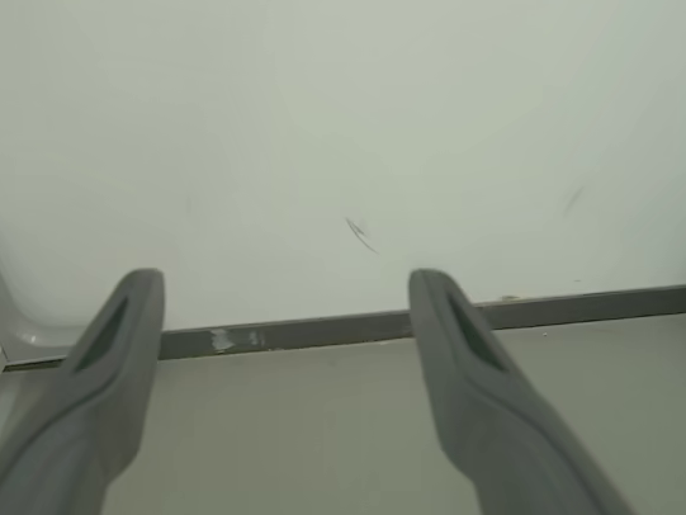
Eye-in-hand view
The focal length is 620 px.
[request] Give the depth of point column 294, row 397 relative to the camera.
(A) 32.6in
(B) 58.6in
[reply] (A)
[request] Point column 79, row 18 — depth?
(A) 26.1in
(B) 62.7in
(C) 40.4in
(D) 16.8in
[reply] (A)
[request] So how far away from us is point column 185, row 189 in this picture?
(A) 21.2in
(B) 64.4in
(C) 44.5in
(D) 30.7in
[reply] (D)
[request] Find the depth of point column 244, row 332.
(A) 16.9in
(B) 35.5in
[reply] (B)
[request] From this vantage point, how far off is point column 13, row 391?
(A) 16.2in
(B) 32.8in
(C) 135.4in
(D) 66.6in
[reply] (B)
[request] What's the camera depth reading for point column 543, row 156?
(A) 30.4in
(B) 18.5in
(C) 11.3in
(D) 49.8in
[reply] (A)
